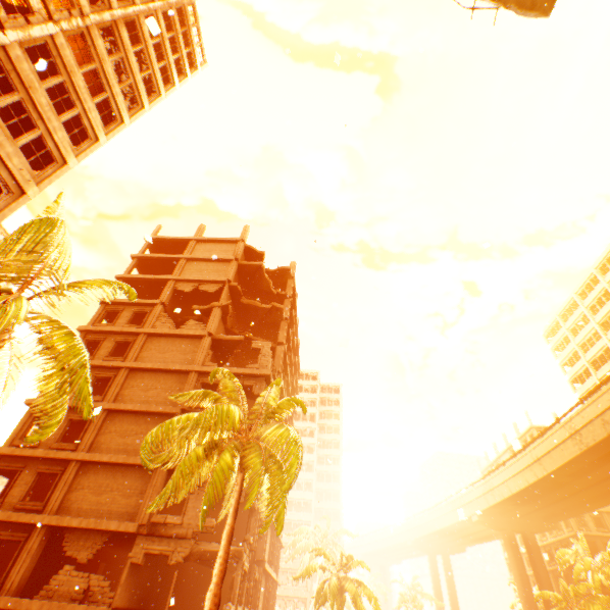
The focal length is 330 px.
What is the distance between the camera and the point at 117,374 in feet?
75.9

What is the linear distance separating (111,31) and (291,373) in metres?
33.6

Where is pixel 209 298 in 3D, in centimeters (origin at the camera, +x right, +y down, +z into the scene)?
(-915, -64, 3106)

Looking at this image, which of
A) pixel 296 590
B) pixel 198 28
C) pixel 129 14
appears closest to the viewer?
pixel 129 14

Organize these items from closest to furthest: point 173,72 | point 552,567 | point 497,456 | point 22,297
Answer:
point 22,297
point 173,72
point 552,567
point 497,456

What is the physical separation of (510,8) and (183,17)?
101 feet

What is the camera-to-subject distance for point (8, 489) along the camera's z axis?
18.1 metres

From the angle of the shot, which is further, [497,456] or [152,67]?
[497,456]

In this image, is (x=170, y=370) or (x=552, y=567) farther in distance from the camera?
(x=552, y=567)

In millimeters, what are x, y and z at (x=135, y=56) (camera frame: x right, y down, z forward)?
(-11953, -17423, 22448)

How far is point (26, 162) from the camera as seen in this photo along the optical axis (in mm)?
13599

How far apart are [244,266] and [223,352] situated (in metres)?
9.34

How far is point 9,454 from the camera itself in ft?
62.9

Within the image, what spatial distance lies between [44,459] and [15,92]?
19.1 m

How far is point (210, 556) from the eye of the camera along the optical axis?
17.5 metres

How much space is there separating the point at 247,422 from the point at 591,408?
31155 mm

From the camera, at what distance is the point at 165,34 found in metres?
24.0

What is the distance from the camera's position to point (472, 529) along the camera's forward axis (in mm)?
54315

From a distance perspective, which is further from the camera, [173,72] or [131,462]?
[173,72]

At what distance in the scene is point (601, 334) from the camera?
45275mm

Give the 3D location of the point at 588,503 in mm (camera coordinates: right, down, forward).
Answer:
(34419, 24155, 40504)

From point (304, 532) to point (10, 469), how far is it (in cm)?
3351

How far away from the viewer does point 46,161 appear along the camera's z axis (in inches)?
616
